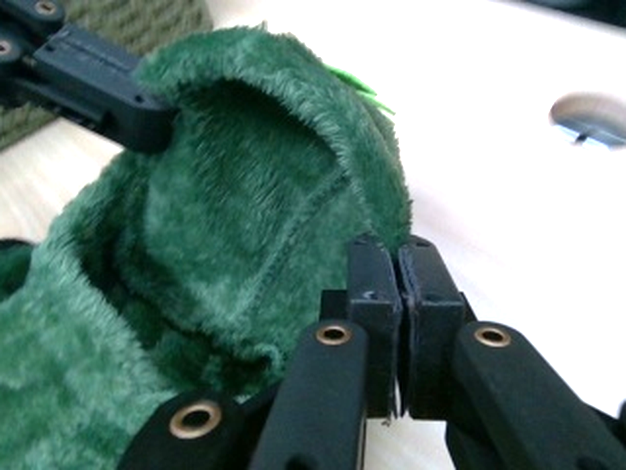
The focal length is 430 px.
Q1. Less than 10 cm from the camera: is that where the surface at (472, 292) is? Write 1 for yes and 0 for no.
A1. 0

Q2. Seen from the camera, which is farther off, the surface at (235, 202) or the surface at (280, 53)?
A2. surface at (235, 202)

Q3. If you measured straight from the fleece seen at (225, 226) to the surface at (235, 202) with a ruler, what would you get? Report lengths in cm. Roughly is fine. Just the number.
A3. 1

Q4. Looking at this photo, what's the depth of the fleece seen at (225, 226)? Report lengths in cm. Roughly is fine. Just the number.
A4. 15

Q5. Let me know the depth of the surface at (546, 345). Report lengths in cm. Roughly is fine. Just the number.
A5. 16

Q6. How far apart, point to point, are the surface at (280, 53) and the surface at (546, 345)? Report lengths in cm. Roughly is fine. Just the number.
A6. 15

